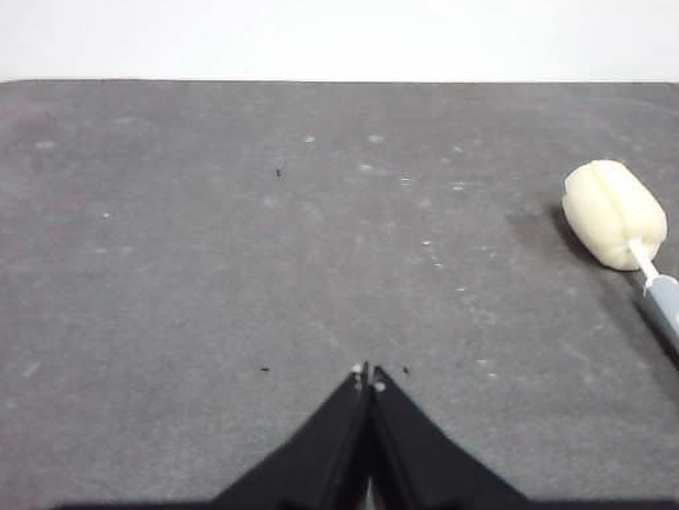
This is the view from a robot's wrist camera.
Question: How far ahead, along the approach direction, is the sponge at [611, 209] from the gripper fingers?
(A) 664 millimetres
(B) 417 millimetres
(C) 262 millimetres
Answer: C

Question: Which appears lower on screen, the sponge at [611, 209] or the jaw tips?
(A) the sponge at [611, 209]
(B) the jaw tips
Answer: B

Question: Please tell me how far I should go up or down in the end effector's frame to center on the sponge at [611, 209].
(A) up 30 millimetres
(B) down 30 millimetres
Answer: B

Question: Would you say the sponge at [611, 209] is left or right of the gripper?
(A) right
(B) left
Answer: A

